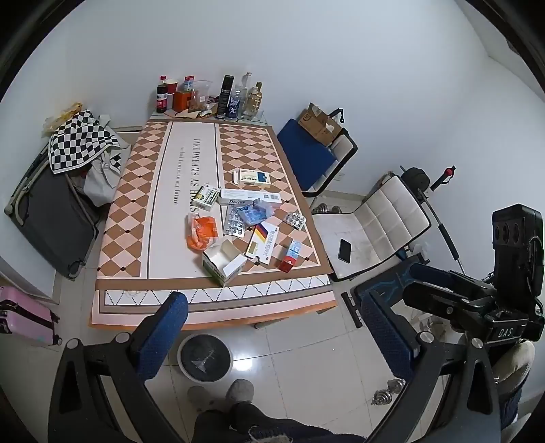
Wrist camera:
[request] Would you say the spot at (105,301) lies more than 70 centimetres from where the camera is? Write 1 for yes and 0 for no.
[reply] 0
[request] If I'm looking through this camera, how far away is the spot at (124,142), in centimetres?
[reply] 95.9 centimetres
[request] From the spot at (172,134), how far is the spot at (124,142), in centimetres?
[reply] 50.8 centimetres
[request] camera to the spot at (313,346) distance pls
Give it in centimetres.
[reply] 116.8 centimetres
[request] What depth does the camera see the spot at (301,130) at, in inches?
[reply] 46.9 inches
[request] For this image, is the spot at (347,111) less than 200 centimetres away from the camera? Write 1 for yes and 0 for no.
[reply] 1
